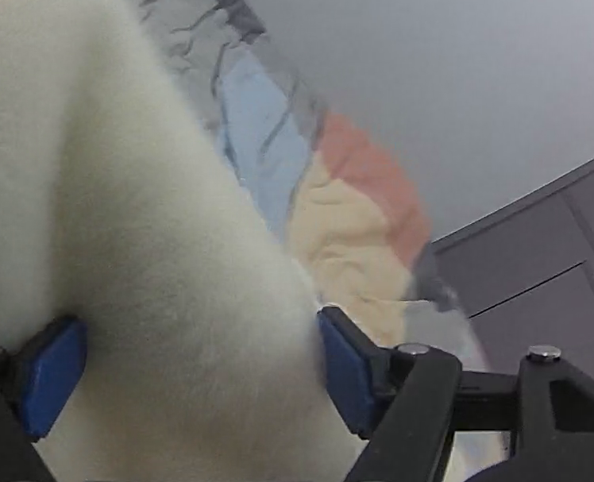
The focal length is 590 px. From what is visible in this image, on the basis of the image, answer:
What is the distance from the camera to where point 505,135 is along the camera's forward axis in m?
1.72

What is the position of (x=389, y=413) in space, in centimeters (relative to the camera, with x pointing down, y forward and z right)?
(2.6, 8.6, 1.5)

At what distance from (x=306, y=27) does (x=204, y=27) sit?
1020mm

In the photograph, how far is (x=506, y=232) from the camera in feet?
6.99

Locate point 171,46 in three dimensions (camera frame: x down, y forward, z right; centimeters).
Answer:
(-17.8, 51.1, -11.2)

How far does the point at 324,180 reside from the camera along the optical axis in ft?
2.31

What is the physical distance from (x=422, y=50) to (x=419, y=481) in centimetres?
164.8

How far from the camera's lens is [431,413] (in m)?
0.09

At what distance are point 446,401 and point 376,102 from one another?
1655 millimetres

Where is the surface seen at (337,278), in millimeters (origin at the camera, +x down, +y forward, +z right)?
(39, 618, 43)

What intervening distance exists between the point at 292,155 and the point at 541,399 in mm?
590

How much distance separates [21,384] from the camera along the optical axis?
9.3cm

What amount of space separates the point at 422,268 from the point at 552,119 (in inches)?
43.46

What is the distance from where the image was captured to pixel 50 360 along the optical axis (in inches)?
4.11

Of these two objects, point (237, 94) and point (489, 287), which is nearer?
point (237, 94)

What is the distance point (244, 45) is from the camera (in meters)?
0.68

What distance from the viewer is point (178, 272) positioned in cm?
12.3

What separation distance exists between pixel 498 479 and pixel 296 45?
1616 millimetres

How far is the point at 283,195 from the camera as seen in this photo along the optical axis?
0.60m
